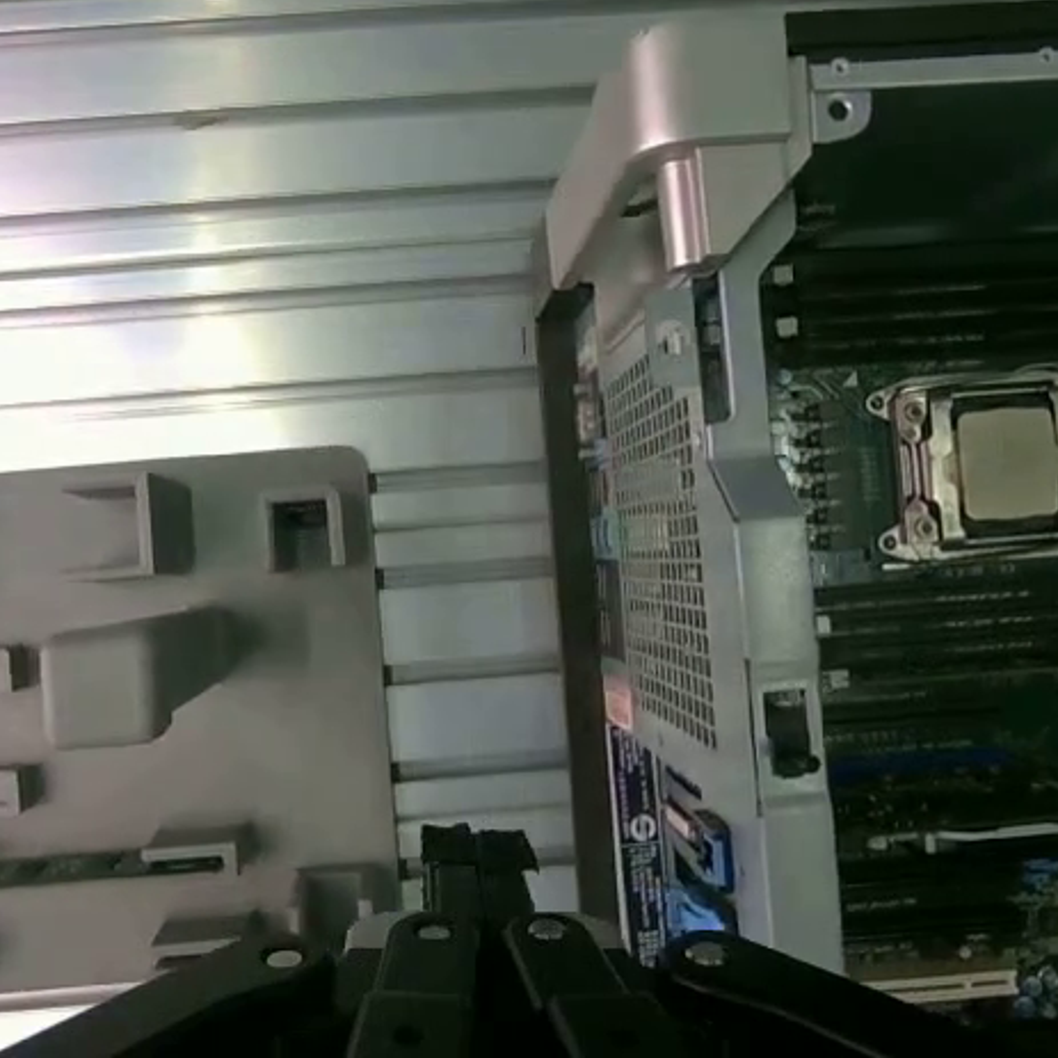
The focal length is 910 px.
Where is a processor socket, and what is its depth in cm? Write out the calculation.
Location: (1002, 453)
Endpoints: (989, 376), (1005, 556)
Size in the image = √((1005 − 989)² + (556 − 376)²) = 181 px
Real size ≈ 7.2 cm
Depth = focal length × real size / size in the image = 910 × 7.2 / 181 = 36.2 cm
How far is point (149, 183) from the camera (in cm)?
37.8
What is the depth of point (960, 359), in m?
0.360
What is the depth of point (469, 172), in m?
0.380
